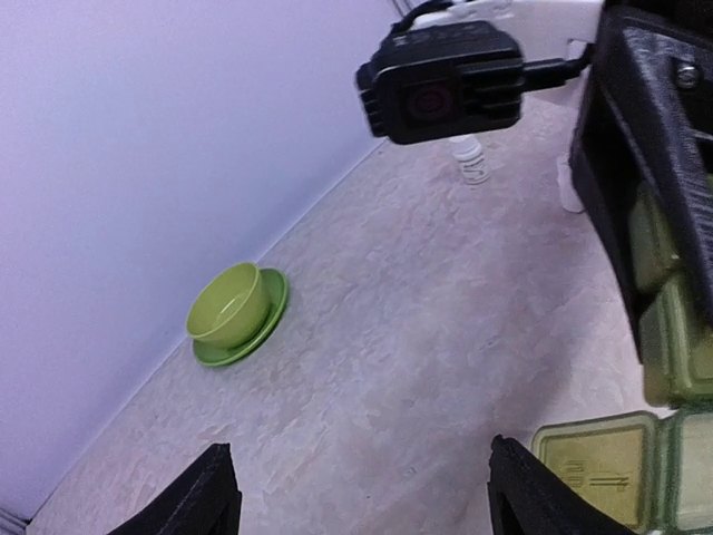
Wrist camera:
> Which way should I jog the tool to line it up with the labelled white bottle near (466,149), left or right? Reply in plain English.
In the photo, the labelled white bottle near (466,149) is found to the right of the gripper.
> What distance separates the labelled white bottle near (466,149) from the camera? Roughly is fine. Reply in plain English.
The labelled white bottle near (466,149) appears at a camera distance of 408 mm.
> Determine the vertical component, in the gripper camera image, of the labelled white bottle near (466,149)'s offset from the gripper's pointing line. Roughly is fine. Reply in plain English.
To line the gripper up with the labelled white bottle near (466,149) in its own frame, it must move 24 mm up.
